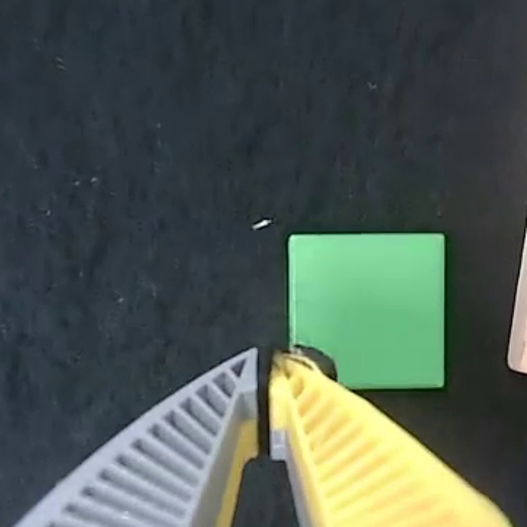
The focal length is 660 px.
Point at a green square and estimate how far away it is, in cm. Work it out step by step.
Location: (364, 291)
Edge pixels: (288, 310), (443, 310)
Apparent size = 443 - 288 = 155 px
Actual size ≈ 3.5 cm
Depth = focal length · actual size / apparent size = 660 · 3.5 / 155 = 14.9 cm
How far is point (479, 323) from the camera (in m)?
0.159
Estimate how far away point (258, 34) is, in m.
0.157
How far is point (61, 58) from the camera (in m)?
0.157
